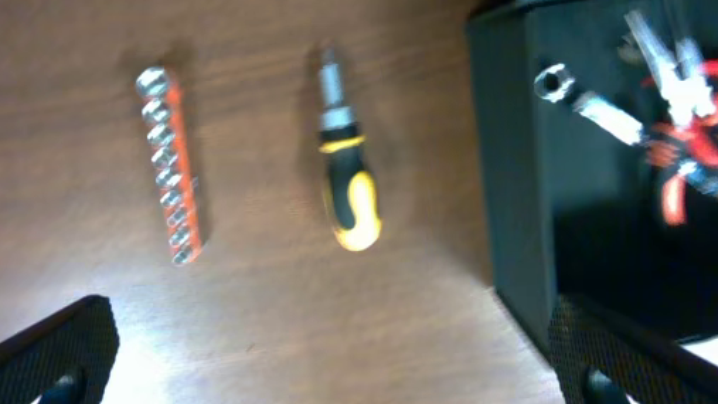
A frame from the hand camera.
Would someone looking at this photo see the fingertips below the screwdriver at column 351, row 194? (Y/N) Y.
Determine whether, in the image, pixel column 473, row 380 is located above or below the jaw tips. In the image, pixel column 473, row 380 is below the jaw tips.
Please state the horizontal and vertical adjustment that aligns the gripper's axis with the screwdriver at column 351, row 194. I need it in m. Go 0.009 metres to the right and 0.065 metres down.
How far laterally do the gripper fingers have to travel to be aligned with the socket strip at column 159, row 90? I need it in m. About 0.100 metres to the left, I think.
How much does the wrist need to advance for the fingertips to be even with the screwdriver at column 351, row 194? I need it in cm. Around 15.7 centimetres to go.
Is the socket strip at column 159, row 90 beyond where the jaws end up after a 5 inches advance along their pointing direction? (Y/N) Y
